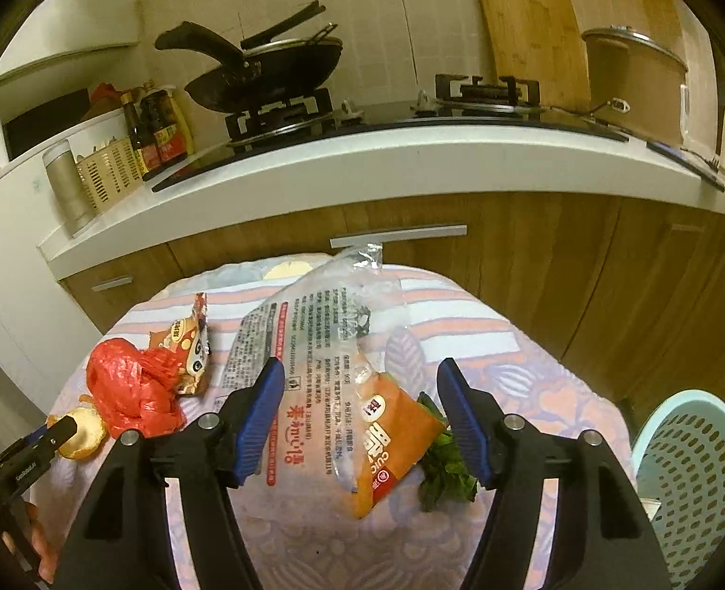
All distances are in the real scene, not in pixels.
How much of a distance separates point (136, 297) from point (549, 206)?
61.1 cm

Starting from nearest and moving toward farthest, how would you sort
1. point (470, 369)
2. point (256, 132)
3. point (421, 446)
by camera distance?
point (421, 446) → point (470, 369) → point (256, 132)

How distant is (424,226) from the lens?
11.45 inches

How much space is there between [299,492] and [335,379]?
5.6cm

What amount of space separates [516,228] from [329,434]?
284 mm

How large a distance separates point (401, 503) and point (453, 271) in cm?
26.3

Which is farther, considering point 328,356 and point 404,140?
point 404,140

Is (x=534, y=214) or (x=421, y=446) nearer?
(x=421, y=446)

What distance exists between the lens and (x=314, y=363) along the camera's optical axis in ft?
0.452

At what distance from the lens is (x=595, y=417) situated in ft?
0.437

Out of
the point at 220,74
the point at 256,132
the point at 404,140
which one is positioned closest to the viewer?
the point at 404,140

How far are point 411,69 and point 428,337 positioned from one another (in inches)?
29.52

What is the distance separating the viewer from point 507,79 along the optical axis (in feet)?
1.093

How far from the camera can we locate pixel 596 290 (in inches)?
13.24

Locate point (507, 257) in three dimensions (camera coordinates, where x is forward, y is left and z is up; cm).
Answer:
(31.2, -17.1, 4.4)

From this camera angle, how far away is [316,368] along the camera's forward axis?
13.6 cm

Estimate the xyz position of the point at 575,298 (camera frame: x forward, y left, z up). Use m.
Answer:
(0.349, -0.318, -0.005)

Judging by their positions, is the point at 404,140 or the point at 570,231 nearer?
the point at 404,140

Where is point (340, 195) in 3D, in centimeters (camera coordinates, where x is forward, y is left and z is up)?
(26.2, 2.1, 9.3)

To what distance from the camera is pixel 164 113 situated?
562 millimetres

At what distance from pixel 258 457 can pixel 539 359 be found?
0.184 m

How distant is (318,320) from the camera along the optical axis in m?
0.153

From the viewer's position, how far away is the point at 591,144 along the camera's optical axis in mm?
217
